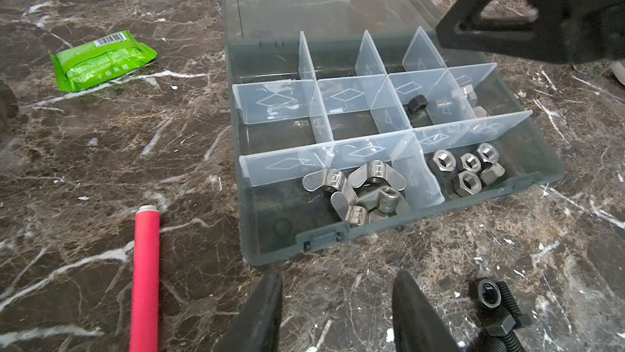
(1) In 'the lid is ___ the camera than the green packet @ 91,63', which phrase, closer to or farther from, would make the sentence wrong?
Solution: Closer to
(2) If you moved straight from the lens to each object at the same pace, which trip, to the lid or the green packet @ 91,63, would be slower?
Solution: The lid
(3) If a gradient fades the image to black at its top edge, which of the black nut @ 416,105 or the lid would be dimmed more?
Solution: The lid
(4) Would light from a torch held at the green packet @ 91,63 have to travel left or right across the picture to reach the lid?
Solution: Right
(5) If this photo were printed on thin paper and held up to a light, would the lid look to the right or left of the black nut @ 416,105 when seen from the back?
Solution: Right
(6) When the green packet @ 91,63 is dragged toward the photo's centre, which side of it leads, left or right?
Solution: Right
